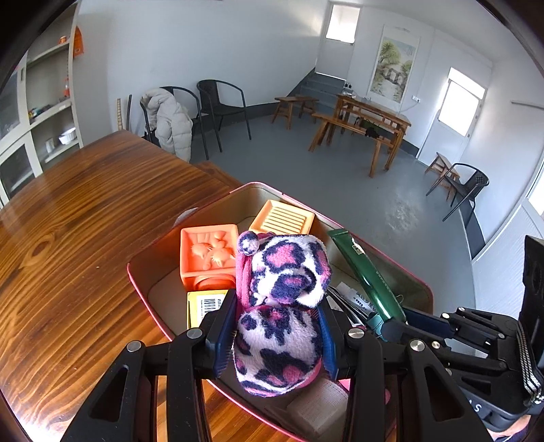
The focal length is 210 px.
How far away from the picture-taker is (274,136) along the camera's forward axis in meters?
2.387

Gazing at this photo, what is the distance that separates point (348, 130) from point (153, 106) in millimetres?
3155

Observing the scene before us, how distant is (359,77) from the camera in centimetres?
282.2

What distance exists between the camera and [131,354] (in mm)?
63

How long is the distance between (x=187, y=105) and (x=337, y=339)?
2413 mm

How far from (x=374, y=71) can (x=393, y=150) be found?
206.6 cm

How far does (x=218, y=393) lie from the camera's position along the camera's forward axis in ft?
0.462

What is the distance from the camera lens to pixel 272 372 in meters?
0.079

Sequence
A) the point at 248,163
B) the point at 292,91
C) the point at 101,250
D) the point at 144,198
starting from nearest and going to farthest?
the point at 101,250, the point at 144,198, the point at 248,163, the point at 292,91

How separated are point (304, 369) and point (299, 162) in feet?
6.929

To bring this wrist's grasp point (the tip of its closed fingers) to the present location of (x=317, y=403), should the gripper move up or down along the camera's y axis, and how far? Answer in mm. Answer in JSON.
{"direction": "down", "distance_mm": 106}

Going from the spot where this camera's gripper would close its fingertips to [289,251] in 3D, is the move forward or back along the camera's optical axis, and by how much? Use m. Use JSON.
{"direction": "back", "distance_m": 0.026}

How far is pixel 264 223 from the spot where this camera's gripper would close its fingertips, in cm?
10.4

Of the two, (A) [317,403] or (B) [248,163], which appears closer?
(A) [317,403]

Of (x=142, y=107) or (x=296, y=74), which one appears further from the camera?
(x=296, y=74)

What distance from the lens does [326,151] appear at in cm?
232.7

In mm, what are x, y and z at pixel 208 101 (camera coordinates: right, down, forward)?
(-684, -1417, 1744)

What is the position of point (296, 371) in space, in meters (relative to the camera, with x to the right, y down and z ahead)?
(0.010, 0.059, 0.080)

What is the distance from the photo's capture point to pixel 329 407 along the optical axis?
0.443 feet

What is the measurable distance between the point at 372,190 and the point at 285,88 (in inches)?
96.63

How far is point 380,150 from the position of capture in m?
2.800

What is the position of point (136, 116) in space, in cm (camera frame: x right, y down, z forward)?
(-128.0, -113.2, 137.2)

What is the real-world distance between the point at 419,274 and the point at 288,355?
1608 millimetres

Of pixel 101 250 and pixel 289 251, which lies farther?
pixel 101 250

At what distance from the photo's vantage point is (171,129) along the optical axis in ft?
4.447

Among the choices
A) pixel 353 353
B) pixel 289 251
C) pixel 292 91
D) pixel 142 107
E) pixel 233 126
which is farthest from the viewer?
pixel 292 91

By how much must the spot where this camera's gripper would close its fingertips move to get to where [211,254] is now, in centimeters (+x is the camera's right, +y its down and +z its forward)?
(-5.4, -2.2, 4.4)
